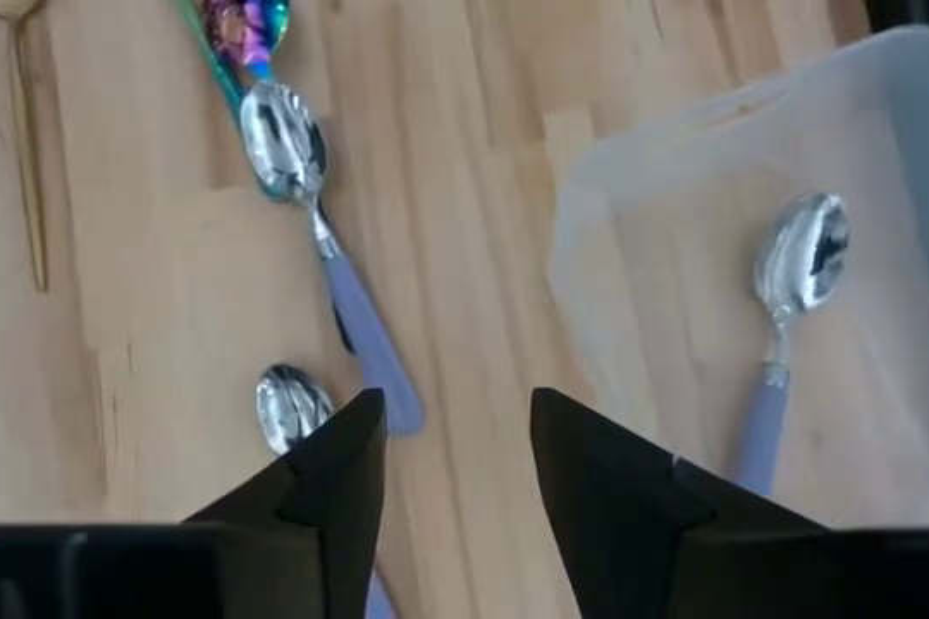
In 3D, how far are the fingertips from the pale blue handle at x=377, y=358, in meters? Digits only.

0.140

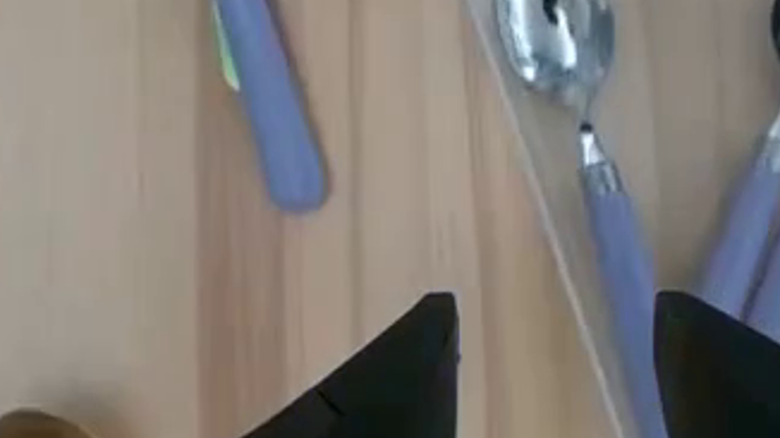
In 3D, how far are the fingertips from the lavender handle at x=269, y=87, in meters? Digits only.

0.159

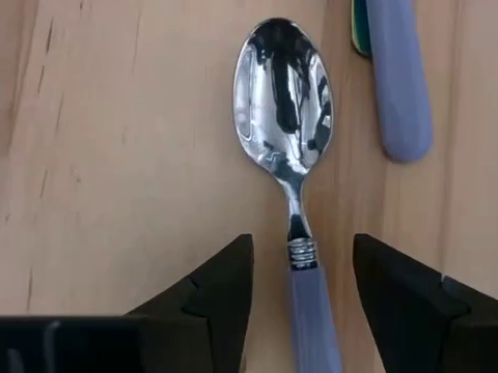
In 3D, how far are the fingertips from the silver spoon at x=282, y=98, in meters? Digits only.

0.048

